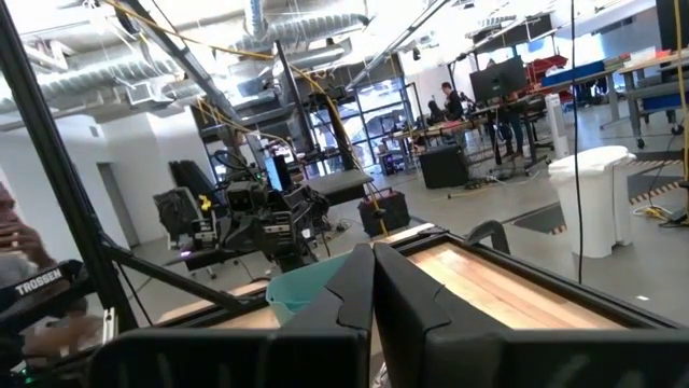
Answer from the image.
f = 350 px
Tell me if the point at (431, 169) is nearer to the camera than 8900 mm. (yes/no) Yes.
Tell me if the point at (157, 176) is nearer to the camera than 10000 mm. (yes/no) Yes.
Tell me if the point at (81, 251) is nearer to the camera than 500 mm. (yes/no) No.
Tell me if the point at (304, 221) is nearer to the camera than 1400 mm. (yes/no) Yes.
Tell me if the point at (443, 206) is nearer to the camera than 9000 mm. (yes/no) Yes.
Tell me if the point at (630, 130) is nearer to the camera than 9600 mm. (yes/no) Yes.
